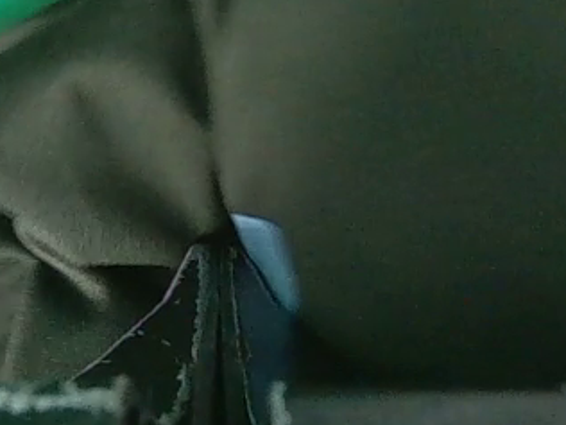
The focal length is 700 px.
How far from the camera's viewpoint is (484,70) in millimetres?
105

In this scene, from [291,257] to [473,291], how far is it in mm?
30

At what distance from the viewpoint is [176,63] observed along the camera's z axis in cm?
13.2

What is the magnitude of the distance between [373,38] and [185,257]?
5.4cm

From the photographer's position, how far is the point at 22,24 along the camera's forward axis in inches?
6.48

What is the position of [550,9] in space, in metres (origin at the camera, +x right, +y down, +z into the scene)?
(0.038, -0.029, 0.101)

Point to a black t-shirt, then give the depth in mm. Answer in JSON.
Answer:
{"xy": [507, 90], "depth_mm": 104}

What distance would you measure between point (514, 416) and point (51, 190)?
120 mm

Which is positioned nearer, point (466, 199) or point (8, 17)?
point (466, 199)

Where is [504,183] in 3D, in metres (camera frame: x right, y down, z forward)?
(0.032, -0.004, 0.103)

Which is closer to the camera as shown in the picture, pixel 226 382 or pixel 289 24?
pixel 226 382

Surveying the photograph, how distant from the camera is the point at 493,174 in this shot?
0.341 feet

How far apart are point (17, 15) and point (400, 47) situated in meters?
0.102

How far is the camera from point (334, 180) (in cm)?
11.5

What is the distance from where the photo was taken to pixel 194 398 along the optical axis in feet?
0.244

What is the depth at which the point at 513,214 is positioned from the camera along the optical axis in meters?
0.103

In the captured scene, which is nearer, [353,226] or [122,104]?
[353,226]

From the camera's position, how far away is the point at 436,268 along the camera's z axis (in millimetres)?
107
